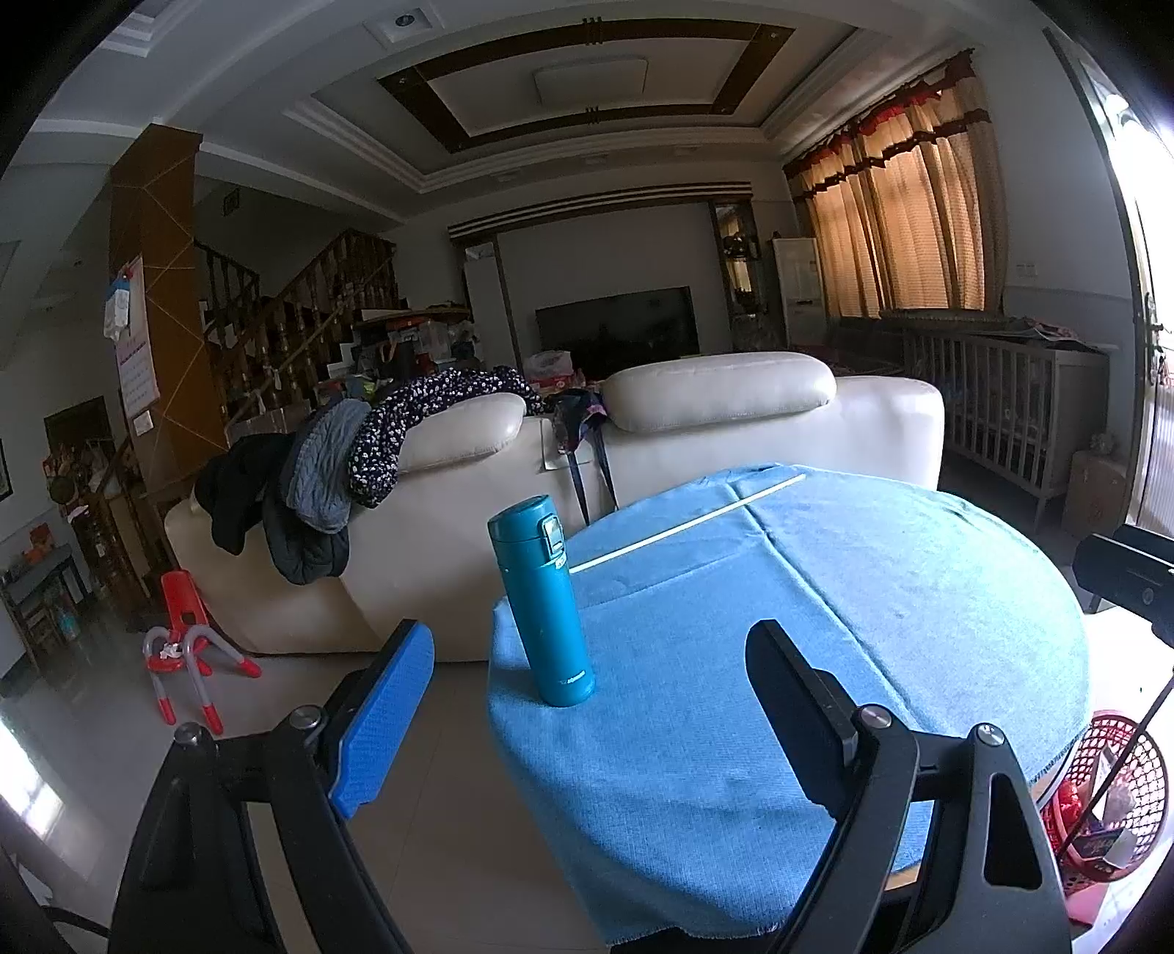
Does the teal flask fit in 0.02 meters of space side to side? no
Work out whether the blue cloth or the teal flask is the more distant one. the blue cloth
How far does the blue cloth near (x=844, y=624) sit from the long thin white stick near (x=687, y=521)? ~0.366 meters
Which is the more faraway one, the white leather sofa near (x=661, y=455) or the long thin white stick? the white leather sofa
